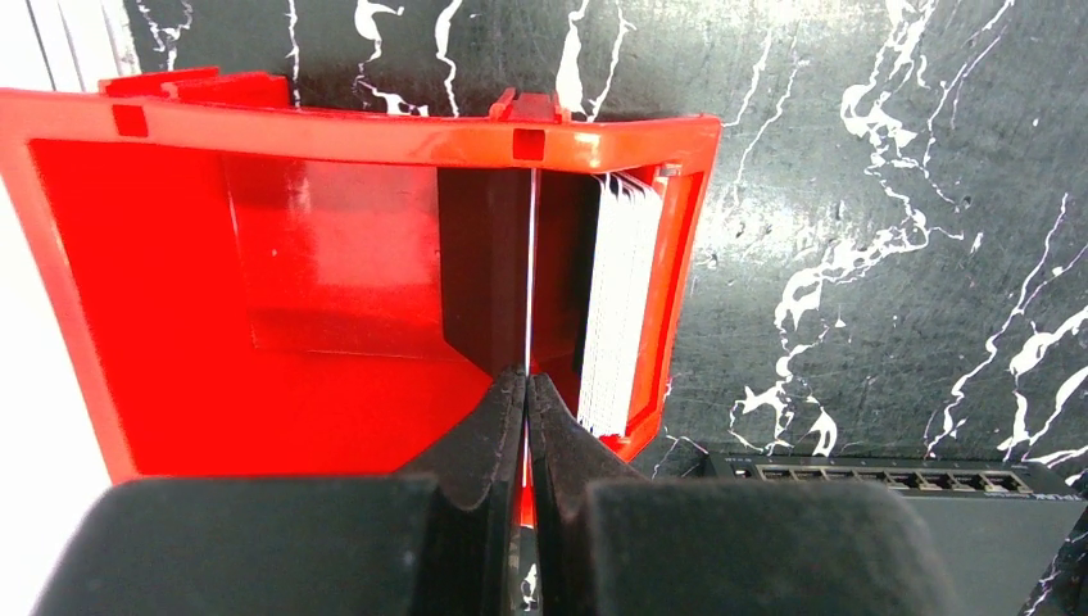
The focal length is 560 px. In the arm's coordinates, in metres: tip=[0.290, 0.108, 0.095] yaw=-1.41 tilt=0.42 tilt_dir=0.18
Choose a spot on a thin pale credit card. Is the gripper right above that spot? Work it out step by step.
Thin pale credit card: pixel (529, 257)
Where the gripper would land: (529, 272)
Offset right in the image ≈ 0.001 m
Offset up in the image ≈ 0.024 m
Image right, in the arm's axes = (cos(yaw), sin(yaw)) = (cos(-1.41), sin(-1.41)) = (0.160, -0.987)
Image up, in the arm's axes = (-sin(yaw), cos(yaw)) = (0.987, 0.160)
Move = offset right * image right + offset up * image up = 0.001 * (0.160, -0.987) + 0.024 * (0.987, 0.160) = (0.024, 0.003) m
New position = tip + move = (0.290, 0.108) + (0.024, 0.003) = (0.314, 0.111) m
Length of the move = sqrt(0.024^2 + 0.003^2) = 0.024 m
Lined up (within 0.02 m)? 0.024 >= 0.02, so no
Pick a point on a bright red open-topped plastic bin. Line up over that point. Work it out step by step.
Bright red open-topped plastic bin: pixel (321, 128)
Where the gripper would land: (529, 272)
Offset right in the image ≈ -0.043 m
Offset up in the image ≈ 0.064 m
Image right, in the arm's axes = (cos(yaw), sin(yaw)) = (cos(-1.41), sin(-1.41)) = (0.160, -0.987)
Image up, in the arm's axes = (-sin(yaw), cos(yaw)) = (0.987, 0.160)
Move = offset right * image right + offset up * image up = -0.043 * (0.160, -0.987) + 0.064 * (0.987, 0.160) = (0.056, 0.053) m
New position = tip + move = (0.290, 0.108) + (0.056, 0.053) = (0.346, 0.161) m
Length of the move = sqrt(0.056^2 + 0.053^2) = 0.077 m
Lined up before the move (within 0.02 m)? 0.077 >= 0.02, so no
